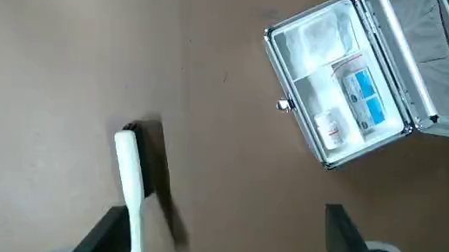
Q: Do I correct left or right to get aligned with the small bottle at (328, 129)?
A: right
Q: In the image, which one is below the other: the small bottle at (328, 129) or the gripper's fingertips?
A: the gripper's fingertips
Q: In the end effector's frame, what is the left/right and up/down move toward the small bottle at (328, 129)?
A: 0.137 m to the right; 0.055 m down
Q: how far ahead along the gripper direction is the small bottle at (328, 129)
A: around 0.393 m
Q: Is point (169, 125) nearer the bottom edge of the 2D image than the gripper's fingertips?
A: no
